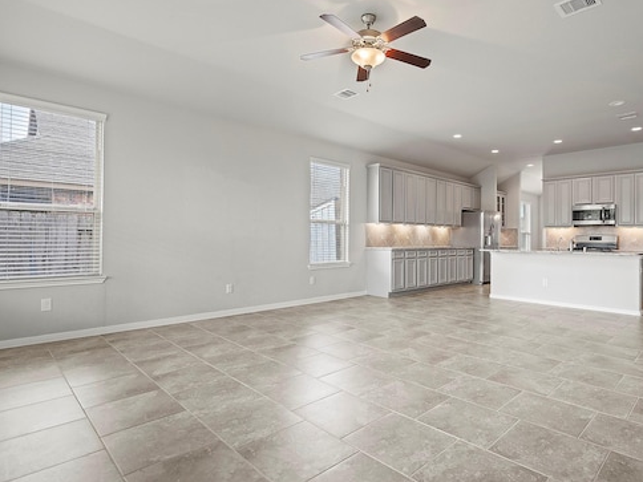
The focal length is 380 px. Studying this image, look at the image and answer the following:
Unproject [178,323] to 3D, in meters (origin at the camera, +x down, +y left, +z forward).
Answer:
(1.11, 1.89, 5.32)

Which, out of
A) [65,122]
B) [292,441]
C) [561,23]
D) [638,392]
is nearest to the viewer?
[292,441]

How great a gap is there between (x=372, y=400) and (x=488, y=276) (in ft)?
26.4

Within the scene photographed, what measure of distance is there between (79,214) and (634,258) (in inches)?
292

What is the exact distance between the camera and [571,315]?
519cm

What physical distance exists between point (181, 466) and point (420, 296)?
6.14 m

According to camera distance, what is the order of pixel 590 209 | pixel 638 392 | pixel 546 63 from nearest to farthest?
pixel 638 392
pixel 546 63
pixel 590 209

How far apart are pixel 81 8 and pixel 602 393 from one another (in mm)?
5064

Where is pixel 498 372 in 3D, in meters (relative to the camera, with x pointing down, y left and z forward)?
(1.11, -1.49, 3.03)

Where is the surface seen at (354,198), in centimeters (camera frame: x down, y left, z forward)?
(-84, -68, 753)

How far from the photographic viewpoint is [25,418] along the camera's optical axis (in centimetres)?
260

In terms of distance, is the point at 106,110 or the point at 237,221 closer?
the point at 106,110

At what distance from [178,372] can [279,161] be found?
3973 mm

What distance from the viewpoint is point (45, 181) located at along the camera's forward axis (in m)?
4.50

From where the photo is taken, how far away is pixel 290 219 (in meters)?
6.57

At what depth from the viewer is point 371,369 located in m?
3.22

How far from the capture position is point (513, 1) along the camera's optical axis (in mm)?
2960

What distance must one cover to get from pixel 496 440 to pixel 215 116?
5305mm

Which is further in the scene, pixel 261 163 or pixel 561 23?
pixel 261 163

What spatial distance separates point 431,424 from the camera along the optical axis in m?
2.23

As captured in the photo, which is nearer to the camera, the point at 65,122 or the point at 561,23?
the point at 561,23

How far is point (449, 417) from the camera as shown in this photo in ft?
7.55

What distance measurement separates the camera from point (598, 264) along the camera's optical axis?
5.51m
